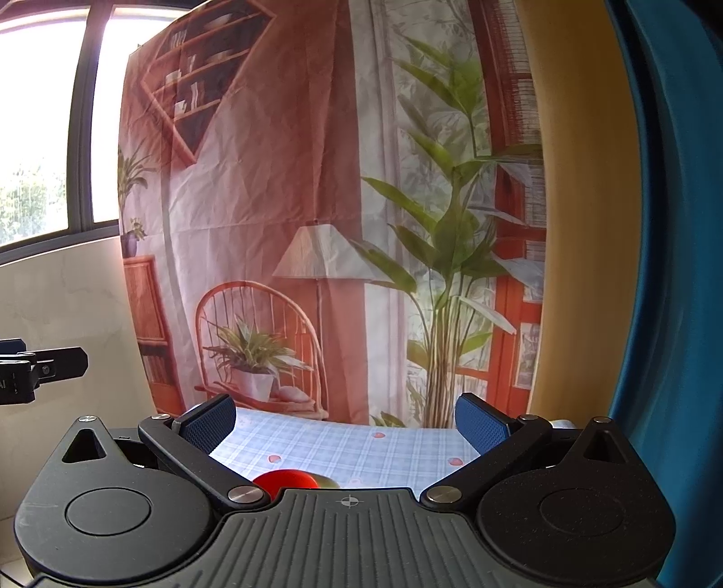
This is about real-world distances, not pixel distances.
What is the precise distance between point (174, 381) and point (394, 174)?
96.4 cm

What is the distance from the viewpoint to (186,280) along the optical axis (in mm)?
920

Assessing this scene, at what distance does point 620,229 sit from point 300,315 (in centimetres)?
78.3

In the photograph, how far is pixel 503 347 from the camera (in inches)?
27.03

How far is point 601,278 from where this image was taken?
58.3 centimetres

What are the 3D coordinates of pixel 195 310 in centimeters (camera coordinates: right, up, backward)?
(-44.3, 1.1, -93.9)

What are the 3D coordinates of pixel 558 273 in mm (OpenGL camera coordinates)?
(451, 88, -614)

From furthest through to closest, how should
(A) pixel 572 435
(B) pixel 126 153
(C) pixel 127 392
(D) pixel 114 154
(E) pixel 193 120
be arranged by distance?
1. (C) pixel 127 392
2. (D) pixel 114 154
3. (B) pixel 126 153
4. (E) pixel 193 120
5. (A) pixel 572 435

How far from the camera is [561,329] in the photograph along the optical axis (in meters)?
0.64

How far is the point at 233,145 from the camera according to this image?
761 mm

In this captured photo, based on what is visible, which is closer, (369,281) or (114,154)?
(369,281)

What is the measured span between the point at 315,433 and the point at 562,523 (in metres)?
0.72

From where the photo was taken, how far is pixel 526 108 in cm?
53.5

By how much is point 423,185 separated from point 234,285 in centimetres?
53.5

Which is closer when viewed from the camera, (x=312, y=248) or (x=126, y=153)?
(x=312, y=248)

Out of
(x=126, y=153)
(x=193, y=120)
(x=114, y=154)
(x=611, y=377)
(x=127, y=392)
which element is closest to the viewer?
(x=611, y=377)

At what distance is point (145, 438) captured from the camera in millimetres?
75

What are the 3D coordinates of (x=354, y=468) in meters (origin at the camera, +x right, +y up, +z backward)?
(0.017, -0.295, -0.606)

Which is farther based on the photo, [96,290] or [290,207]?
[96,290]

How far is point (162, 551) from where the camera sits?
3.7 centimetres

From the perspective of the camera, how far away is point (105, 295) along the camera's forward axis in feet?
3.55

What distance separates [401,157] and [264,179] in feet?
1.09

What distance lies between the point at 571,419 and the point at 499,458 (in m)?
0.85
